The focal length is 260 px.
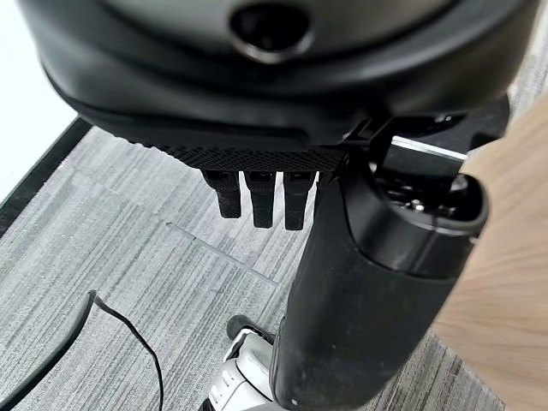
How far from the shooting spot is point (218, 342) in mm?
547

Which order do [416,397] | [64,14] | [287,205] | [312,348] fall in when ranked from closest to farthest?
1. [64,14]
2. [312,348]
3. [287,205]
4. [416,397]

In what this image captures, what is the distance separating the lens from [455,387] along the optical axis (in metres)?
0.536

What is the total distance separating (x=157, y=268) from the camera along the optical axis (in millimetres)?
585

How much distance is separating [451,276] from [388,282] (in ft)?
0.046

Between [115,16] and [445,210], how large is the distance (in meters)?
0.074

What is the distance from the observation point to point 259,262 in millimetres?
594

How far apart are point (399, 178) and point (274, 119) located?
0.032 meters

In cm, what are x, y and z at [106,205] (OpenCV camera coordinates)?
(-42.4, -2.6, 61.7)

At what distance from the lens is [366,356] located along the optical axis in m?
0.072

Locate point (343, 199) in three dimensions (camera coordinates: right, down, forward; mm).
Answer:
(14, -4, 61)

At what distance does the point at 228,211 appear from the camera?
0.608ft

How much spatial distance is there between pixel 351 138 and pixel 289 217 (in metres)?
0.127

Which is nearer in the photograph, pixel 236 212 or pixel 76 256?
pixel 236 212

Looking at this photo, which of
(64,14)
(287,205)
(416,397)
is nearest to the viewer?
(64,14)

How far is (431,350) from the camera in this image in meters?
0.555

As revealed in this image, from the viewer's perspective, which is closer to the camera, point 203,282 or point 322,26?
point 322,26

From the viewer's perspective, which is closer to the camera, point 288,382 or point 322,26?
point 322,26

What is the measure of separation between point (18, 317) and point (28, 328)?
3.5cm

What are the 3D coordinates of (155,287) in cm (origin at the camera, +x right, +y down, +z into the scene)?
(-28.8, 15.6, 57.5)

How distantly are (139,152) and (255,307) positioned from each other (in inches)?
18.72

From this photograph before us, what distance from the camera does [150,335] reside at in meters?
0.549

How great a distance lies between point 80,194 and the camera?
62.1 centimetres
